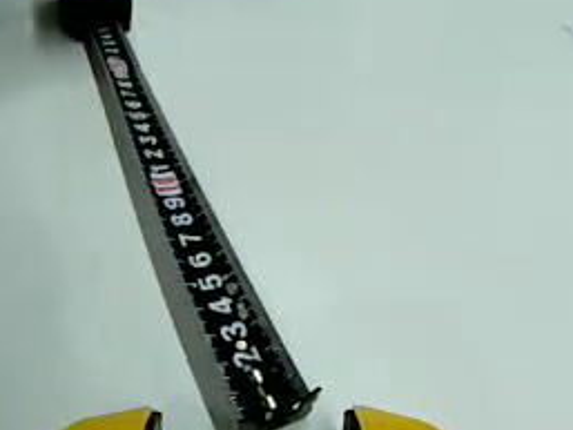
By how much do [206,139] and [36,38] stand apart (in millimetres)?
173

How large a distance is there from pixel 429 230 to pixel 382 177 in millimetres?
35

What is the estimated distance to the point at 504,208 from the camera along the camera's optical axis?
0.663 feet

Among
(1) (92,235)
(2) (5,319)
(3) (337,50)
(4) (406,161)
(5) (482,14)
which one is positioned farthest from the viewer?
(5) (482,14)

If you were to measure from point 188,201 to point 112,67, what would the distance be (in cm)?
11.5

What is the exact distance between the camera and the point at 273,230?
0.190 metres

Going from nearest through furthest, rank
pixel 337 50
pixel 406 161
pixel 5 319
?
pixel 5 319 → pixel 406 161 → pixel 337 50

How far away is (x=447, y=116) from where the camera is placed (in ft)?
0.814

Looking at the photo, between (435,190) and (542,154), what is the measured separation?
7.8 cm

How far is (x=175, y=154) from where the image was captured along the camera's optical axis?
0.205m

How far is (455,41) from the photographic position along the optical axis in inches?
12.26

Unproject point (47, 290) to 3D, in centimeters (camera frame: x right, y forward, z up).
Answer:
(-8.8, 15.9, -3.0)

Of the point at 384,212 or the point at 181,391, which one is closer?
the point at 181,391

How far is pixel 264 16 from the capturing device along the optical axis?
317mm

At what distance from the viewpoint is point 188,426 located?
0.130 metres

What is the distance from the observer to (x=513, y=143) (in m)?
0.235

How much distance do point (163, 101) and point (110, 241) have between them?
0.097 meters

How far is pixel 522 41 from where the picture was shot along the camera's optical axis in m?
0.323

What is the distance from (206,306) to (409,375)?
0.234 ft

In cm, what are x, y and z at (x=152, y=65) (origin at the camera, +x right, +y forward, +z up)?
(-8.1, 26.7, 9.0)

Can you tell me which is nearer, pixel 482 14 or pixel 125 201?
pixel 125 201

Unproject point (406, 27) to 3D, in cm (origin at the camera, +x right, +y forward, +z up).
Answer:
(9.0, 31.9, 13.5)

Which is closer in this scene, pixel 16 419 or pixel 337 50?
pixel 16 419
